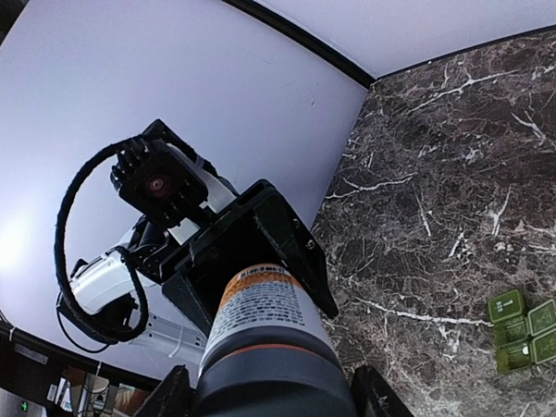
the dark grey round plastic cap at (262, 395) depth from viewpoint = 2.9 inches
